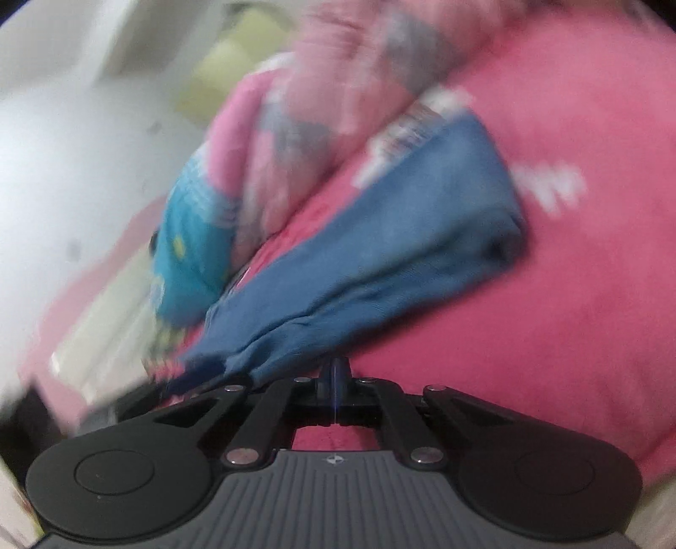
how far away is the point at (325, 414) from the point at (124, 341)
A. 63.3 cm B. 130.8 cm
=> B.
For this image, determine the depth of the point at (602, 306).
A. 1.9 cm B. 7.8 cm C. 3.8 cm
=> B.
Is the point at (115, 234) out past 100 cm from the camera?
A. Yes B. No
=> A.
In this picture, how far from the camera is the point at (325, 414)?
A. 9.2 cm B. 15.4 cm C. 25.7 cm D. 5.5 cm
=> A.
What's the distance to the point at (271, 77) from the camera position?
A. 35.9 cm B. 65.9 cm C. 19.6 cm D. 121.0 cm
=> B.
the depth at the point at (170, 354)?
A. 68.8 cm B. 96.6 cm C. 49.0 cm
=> B.
